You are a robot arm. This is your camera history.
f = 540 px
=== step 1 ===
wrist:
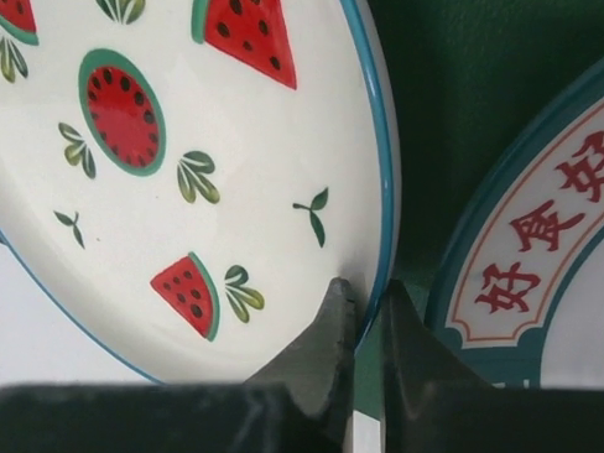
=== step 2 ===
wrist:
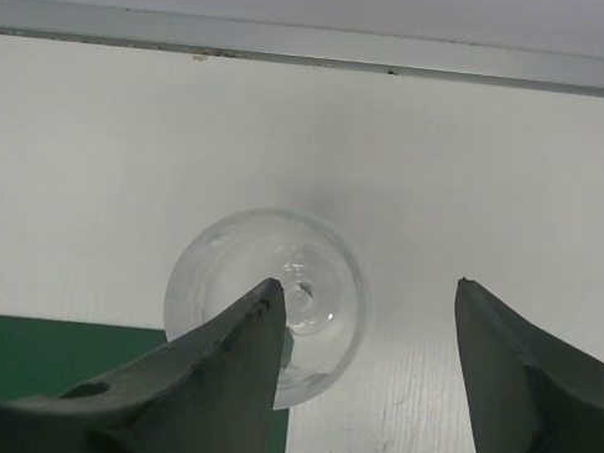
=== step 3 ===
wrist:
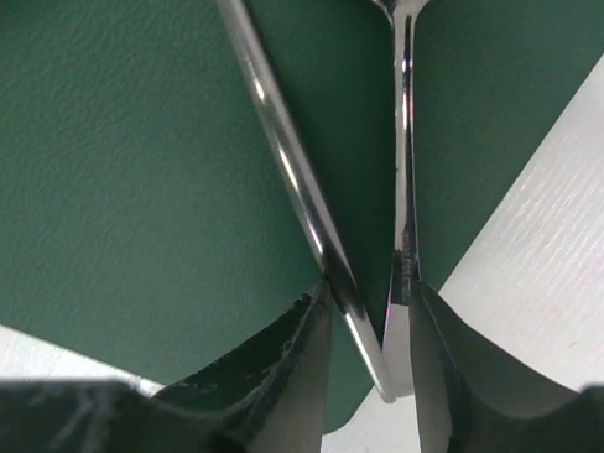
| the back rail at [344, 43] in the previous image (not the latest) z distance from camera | 361 millimeters |
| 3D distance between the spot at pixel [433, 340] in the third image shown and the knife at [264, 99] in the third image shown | 71 millimeters |
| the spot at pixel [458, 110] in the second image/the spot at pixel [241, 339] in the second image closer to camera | the spot at pixel [241, 339] in the second image |
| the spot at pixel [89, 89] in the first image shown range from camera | 187 millimeters |
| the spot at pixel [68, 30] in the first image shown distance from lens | 179 millimeters |
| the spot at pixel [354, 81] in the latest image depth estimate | 132 millimeters |
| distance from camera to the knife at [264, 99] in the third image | 133 millimeters |
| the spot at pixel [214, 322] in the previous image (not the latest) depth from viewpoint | 113 millimeters |
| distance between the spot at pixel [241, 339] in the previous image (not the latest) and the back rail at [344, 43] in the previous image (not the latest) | 298 millimeters |
